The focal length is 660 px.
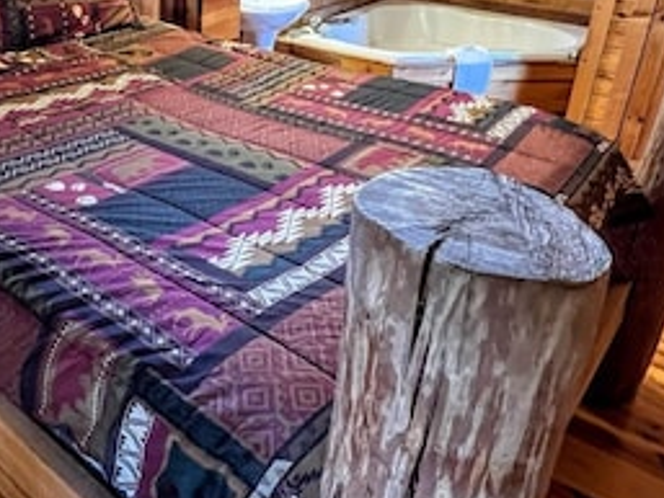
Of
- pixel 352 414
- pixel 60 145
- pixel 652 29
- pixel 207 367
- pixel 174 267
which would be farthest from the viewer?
pixel 652 29

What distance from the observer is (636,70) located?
10.5ft

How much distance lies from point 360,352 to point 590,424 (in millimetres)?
1495

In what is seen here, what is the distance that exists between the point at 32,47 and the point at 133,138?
0.83m

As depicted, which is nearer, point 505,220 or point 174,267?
point 505,220

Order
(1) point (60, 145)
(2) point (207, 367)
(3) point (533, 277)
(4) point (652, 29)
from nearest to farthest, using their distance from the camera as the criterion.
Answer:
(3) point (533, 277) < (2) point (207, 367) < (1) point (60, 145) < (4) point (652, 29)

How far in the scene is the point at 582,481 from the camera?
1756 millimetres

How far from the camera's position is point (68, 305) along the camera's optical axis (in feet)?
3.11

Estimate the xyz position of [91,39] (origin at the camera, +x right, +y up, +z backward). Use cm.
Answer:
(-85, 74, -212)

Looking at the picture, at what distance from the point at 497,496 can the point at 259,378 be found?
1.08 feet

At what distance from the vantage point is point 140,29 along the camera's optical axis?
229cm

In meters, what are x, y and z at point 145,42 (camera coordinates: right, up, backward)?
(-0.66, 0.73, -2.16)

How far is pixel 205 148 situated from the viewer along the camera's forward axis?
1.46 m

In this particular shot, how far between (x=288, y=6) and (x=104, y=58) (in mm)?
1422

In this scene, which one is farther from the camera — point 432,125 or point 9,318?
point 432,125

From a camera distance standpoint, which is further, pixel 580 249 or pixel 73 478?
pixel 73 478

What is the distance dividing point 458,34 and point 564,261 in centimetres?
413

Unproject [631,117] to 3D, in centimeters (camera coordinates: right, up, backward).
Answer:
(131, 63, -329)

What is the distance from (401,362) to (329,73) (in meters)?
1.58

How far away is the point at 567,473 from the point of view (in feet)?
5.82

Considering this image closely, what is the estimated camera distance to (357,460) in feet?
2.13

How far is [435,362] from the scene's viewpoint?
561mm

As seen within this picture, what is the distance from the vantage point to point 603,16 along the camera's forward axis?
3245 mm
